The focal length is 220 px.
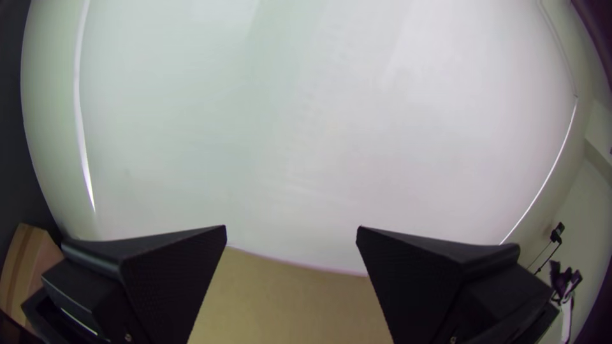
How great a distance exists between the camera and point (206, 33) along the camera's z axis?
0.325 meters

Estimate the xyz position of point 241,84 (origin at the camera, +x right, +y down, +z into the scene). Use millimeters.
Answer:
(-94, -170, 383)

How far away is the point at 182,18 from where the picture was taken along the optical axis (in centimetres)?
30.3

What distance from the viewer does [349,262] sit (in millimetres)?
661

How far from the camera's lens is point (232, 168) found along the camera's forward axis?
480mm

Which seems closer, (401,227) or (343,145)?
(343,145)

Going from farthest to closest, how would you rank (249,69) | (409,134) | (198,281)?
(409,134) → (249,69) → (198,281)

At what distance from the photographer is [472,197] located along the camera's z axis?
0.535 metres

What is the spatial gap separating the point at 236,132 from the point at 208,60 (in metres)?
0.157

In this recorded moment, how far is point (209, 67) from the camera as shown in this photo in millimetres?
362

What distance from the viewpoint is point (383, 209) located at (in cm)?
54.6

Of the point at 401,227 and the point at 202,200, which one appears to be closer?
the point at 202,200

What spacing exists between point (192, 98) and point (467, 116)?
0.634 meters

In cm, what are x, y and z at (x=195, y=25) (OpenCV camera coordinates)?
(-18.2, -28.1, 31.5)

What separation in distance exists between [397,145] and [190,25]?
0.498 m

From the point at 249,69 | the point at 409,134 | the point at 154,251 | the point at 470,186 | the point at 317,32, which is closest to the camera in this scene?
the point at 154,251

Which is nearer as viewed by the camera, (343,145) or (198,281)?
(198,281)

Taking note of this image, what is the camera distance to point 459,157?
462mm

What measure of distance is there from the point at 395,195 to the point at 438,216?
0.208m

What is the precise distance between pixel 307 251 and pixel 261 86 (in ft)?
1.553

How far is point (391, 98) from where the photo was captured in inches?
15.54

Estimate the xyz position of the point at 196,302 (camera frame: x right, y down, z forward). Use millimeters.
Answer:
(-38, 51, 71)

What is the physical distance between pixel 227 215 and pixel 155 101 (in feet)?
1.095
